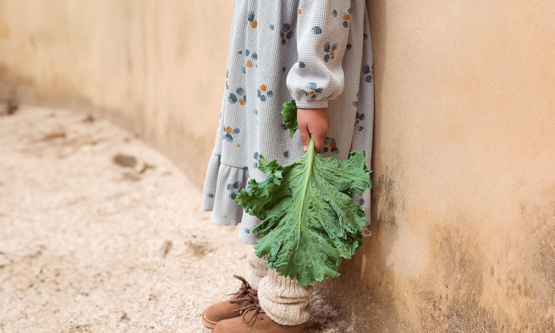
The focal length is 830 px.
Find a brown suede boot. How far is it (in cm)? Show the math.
Position in the image: (230, 305)
Edge pixels: (204, 323), (253, 289)
Apparent span = √((253 − 204)² + (323 − 289)²) = 60 px
Actual span ≈ 9.4 cm
Distance = focal length × actual span ÷ apparent span = 830 × 9.4 ÷ 60 = 130.0 cm
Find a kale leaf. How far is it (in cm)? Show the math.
Position in the image: (309, 213)
Edge pixels: (294, 101), (294, 278)
Apparent span = 278 − 101 = 177 px
Actual span ≈ 23.2 cm
Distance = focal length × actual span ÷ apparent span = 830 × 23.2 ÷ 177 = 108.8 cm
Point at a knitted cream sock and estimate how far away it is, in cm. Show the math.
Position in the image: (284, 299)
Edge pixels: (262, 278), (307, 321)
Apparent span = √((307 − 262)² + (321 − 278)²) = 62 px
Actual span ≈ 8.9 cm
Distance = focal length × actual span ÷ apparent span = 830 × 8.9 ÷ 62 = 119.1 cm
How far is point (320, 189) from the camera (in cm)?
109.9
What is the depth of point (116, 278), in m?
1.471
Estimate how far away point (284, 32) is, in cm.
111.9
